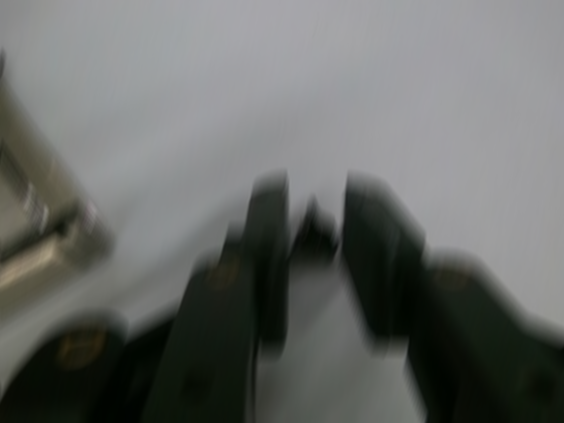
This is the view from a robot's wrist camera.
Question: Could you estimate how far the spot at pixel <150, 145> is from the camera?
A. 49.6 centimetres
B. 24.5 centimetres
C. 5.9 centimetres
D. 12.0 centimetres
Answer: D. 12.0 centimetres

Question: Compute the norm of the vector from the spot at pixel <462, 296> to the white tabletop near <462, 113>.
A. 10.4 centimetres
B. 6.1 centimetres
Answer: A. 10.4 centimetres

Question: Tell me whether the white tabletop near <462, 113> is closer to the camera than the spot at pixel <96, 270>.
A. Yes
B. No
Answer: B. No

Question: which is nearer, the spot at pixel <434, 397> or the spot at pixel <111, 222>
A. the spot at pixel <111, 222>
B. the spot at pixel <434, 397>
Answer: B. the spot at pixel <434, 397>

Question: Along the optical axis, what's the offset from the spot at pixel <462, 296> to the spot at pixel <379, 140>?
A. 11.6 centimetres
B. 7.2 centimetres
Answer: B. 7.2 centimetres

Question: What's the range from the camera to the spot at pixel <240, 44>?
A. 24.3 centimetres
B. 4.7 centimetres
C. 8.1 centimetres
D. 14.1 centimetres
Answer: D. 14.1 centimetres

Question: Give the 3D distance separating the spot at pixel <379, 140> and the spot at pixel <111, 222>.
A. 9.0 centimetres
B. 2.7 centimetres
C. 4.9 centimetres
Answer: A. 9.0 centimetres

